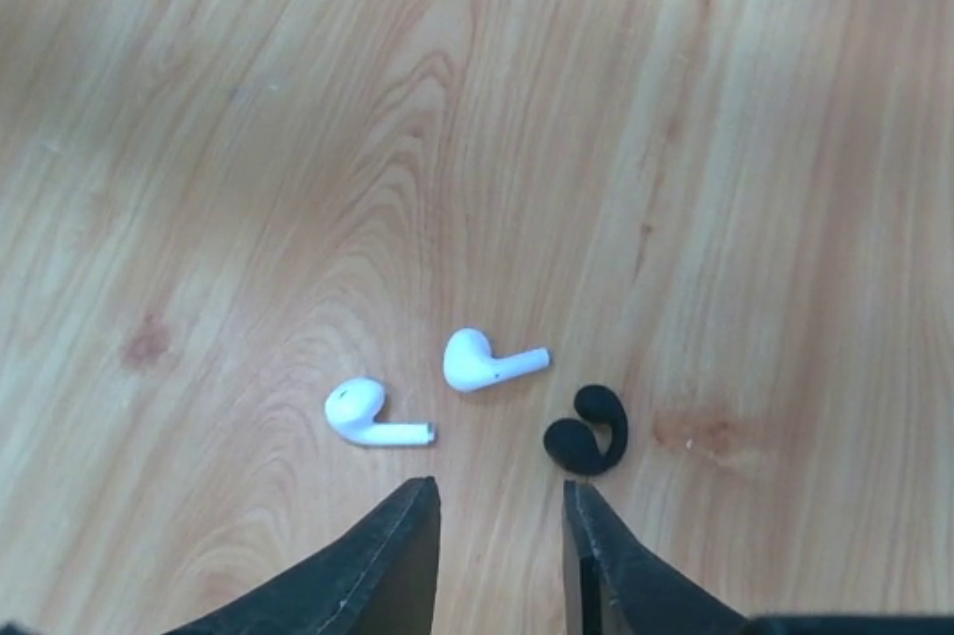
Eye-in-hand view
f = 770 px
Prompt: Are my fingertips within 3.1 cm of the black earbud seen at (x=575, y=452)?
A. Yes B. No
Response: B. No

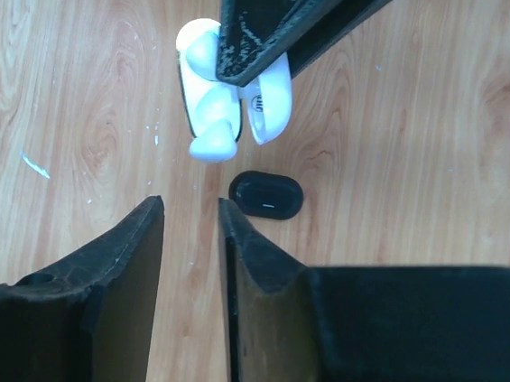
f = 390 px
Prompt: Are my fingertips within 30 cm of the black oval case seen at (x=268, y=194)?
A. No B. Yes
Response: B. Yes

